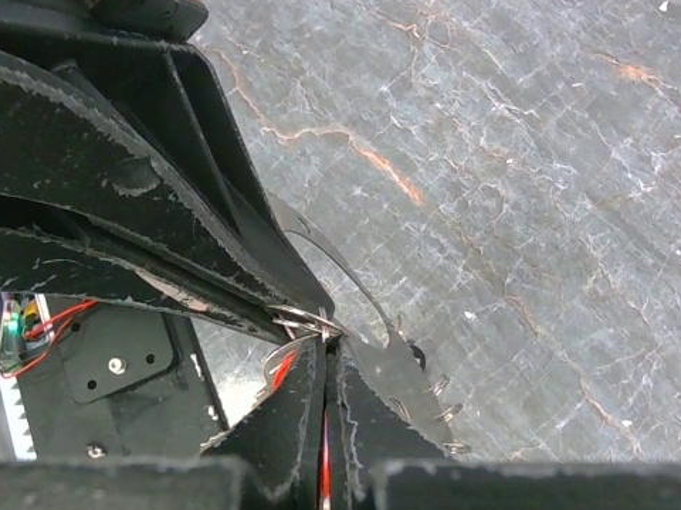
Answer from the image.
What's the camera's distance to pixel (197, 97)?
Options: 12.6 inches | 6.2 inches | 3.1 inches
6.2 inches
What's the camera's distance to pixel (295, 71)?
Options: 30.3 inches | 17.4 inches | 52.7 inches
17.4 inches
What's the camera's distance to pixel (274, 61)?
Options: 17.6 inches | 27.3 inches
17.6 inches
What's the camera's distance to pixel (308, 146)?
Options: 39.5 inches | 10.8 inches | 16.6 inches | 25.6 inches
16.6 inches
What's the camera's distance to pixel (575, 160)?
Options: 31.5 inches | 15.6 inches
15.6 inches
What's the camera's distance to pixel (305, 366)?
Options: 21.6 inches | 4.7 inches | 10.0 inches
4.7 inches
